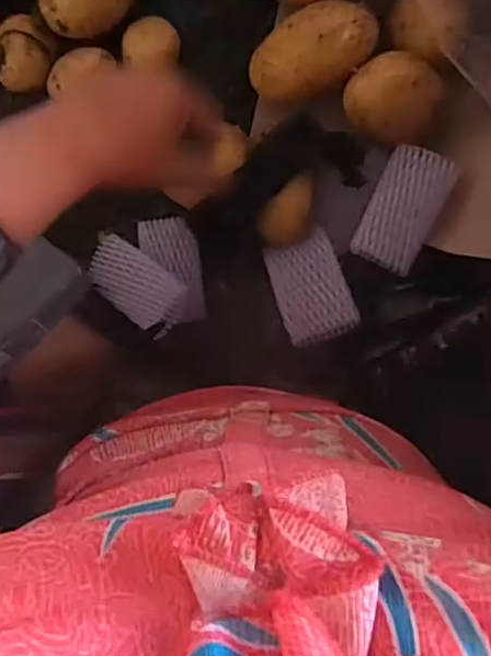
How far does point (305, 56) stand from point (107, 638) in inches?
17.75

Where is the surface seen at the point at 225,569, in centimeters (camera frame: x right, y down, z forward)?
(-0.7, 7.2, 20.0)

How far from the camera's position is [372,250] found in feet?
1.732

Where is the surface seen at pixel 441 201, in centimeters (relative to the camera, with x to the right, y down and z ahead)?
(16.3, -11.0, 53.8)

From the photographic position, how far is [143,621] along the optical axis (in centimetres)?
19.9

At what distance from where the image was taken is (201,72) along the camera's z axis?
583 mm

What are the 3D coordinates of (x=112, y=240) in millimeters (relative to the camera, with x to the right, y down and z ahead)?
(-129, -85, 579)

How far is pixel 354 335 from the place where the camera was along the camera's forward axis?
0.531 m

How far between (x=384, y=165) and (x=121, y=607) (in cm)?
44.3

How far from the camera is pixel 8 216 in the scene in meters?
0.293

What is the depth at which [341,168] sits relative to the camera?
1.797 feet

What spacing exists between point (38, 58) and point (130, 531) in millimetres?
472

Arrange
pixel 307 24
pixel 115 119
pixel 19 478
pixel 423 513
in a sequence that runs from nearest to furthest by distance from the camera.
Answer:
pixel 423 513
pixel 115 119
pixel 19 478
pixel 307 24

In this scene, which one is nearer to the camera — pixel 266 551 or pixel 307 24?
pixel 266 551

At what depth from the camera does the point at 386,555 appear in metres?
0.200

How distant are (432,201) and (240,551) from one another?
0.407 metres

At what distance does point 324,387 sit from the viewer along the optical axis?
0.530 m

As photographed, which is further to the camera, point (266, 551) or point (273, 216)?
point (273, 216)

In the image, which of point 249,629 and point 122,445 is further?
point 122,445

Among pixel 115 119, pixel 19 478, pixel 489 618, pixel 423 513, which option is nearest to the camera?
pixel 489 618

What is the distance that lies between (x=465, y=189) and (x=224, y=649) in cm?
46.0

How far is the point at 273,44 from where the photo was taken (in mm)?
505

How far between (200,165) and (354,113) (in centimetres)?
19.2
